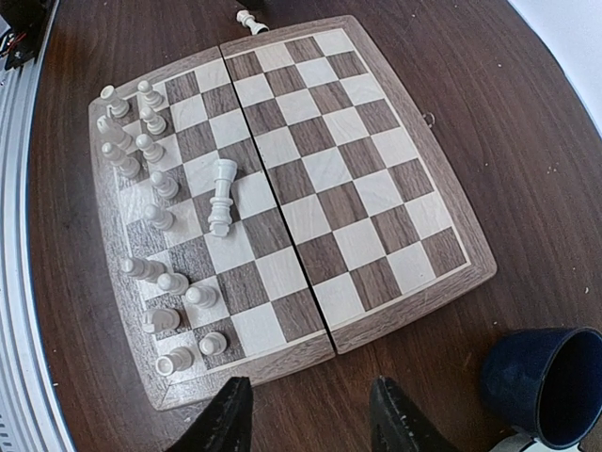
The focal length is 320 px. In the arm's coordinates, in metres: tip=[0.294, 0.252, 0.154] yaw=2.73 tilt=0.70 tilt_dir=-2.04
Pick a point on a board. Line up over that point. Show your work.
Board: at (356, 237)
Going straight down, the gripper lands at: (302, 354)
Error right in the picture ≈ 0.039 m
Error up in the picture ≈ 0.080 m
Picture right, in the arm's axes = (cos(yaw), sin(yaw)) = (cos(2.73), sin(2.73)) = (-0.916, 0.400)
Picture up, in the arm's axes = (-sin(yaw), cos(yaw)) = (-0.400, -0.916)
Move = error right · picture right + error up · picture up = 0.039 · (-0.916, 0.400) + 0.080 · (-0.400, -0.916) = (-0.068, -0.058) m
Target = tip + move = (0.294, 0.252) + (-0.068, -0.058) = (0.226, 0.194) m
Length of the move = √((-0.068)² + (-0.058)²) = 0.089 m
Lined up before the move (within 0.02 m)? 0.089 ≥ 0.02, so no
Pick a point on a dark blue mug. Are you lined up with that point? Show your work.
Dark blue mug: at (540, 374)
Going straight down, the gripper lands at: (302, 354)
Error right in the picture ≈ 0.147 m
Error up in the picture ≈ -0.024 m
Picture right, in the arm's axes = (cos(yaw), sin(yaw)) = (cos(2.73), sin(2.73)) = (-0.916, 0.400)
Picture up, in the arm's axes = (-sin(yaw), cos(yaw)) = (-0.400, -0.916)
Move = error right · picture right + error up · picture up = 0.147 · (-0.916, 0.400) + (-0.024) · (-0.400, -0.916) = (-0.125, 0.081) m
Target = tip + move = (0.294, 0.252) + (-0.125, 0.081) = (0.169, 0.333) m
Length of the move = √((-0.125)² + 0.081²) = 0.149 m
Lined up (within 0.02 m)? 0.149 ≥ 0.02, so no
